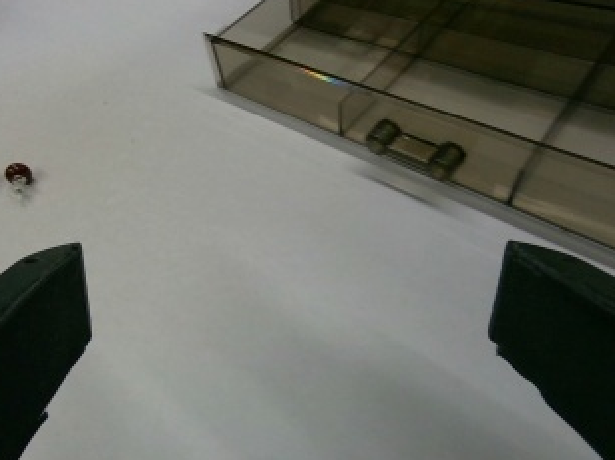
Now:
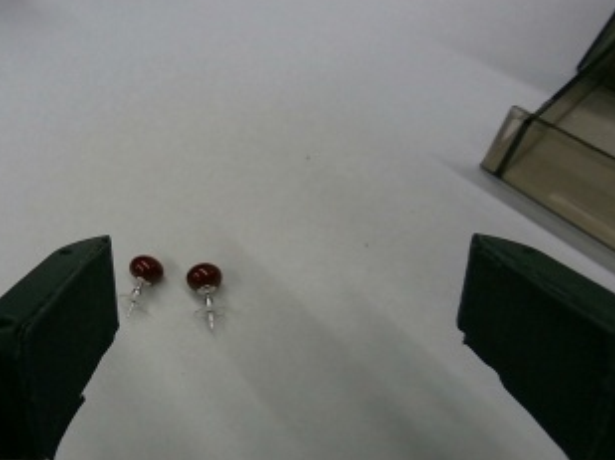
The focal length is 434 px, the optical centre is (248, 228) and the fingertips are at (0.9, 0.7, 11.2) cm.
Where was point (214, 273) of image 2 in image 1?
[24, 169]
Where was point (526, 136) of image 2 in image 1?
[218, 52]
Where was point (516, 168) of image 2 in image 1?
[240, 81]
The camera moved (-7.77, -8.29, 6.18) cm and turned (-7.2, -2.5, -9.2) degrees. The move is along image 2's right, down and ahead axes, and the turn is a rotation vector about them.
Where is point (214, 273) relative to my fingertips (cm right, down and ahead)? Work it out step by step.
Same point in image 1: (24, 169)
Lens distortion: small
With the camera's turn undone = (24, 169) rotated by (7.2, 2.5, 9.2) degrees = (58, 80)
Disparity in y = 80 − 273 = -193 px
Pixels from centre = 80 − 228 = -148 px
Depth = (focal length × move down − pixels from centre × move ahead) ÷ disparity = (434 × (-8.29) − (-148) × 6.18) ÷ (-193) = (-3597.86 − (-914.64)) ÷ (-193) = -2683.22 ÷ (-193) = 13.9 cm
Right of the camera = (x − centre x) × depth ÷ focal length = (214 − 248) × 13.9 ÷ 434 = -1.1 cm
Down from the camera = (y − centre y) × depth ÷ focal length = (273 − 228) × 13.9 ÷ 434 = 1.4 cm
From the fingertips = (right, down, depth) − fingertips = (-1.1, 1.4, 13.9) − (0.9, 0.7, 11.2) = (-2.0, 0.7, 2.7) cm
Between the fingers? no
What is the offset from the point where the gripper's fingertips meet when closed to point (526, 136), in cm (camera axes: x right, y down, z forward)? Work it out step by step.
Same point in image 1: (218, 52)
Lens distortion: small
With the camera's turn undone = (218, 52) rotated by (7.2, 2.5, 9.2) degrees = (270, -16)
Disparity in x = 270 − 526 = -256 px
Pixels from centre = 270 − 248 = 22 px
Depth = (focal length × move right − pixels from centre × move ahead) ÷ disparity = (434 × (-7.77) − 22 × 6.18) ÷ (-256) = (-3372.18 − 135.96) ÷ (-256) = -3508.14 ÷ (-256) = 13.7 cm
Right of the camera = (x − centre x) × depth ÷ focal length = (526 − 248) × 13.7 ÷ 434 = 8.8 cm
Down from the camera = (y − centre y) × depth ÷ focal length = (136 − 228) × 13.7 ÷ 434 = -2.9 cm
From the fingertips = (right, down, depth) − fingertips = (8.8, -2.9, 13.7) − (0.9, 0.7, 11.2) = (7.9, -3.6, 2.5) cm
Between the fingers? no
